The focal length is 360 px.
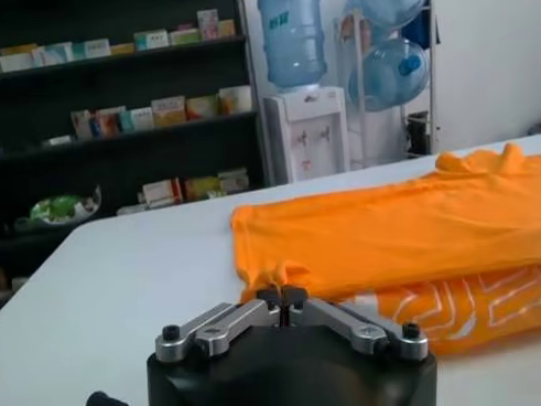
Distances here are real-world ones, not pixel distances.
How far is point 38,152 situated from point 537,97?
2.594m

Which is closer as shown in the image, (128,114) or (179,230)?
(179,230)

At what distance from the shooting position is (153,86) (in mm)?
1699

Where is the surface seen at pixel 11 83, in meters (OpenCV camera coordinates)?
(-1.161, -0.535, 1.587)

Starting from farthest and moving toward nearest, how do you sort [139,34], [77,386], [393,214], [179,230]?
[139,34] → [179,230] → [393,214] → [77,386]

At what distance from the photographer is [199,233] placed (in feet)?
1.623

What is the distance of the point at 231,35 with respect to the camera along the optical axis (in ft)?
4.881

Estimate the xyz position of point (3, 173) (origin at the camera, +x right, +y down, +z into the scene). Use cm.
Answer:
(-127.5, -13.9, 168.5)

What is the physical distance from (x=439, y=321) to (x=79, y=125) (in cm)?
178.6

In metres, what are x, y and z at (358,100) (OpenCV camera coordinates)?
(0.396, -0.458, 1.657)

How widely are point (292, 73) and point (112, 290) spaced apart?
1355 millimetres

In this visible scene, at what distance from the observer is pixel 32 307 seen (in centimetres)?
37.7

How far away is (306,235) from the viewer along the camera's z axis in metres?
0.441

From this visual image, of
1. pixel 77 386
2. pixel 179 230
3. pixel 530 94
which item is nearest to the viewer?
pixel 77 386

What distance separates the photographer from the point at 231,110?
5.271 feet

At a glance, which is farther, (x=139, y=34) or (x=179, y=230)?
(x=139, y=34)

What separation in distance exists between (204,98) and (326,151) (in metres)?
0.616

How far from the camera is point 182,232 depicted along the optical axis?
0.509 m

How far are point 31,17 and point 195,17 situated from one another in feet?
2.314

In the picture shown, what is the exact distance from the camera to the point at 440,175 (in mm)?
547

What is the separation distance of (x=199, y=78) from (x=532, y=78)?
1.828m

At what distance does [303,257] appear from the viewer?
38.9 centimetres

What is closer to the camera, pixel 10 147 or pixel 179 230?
pixel 179 230
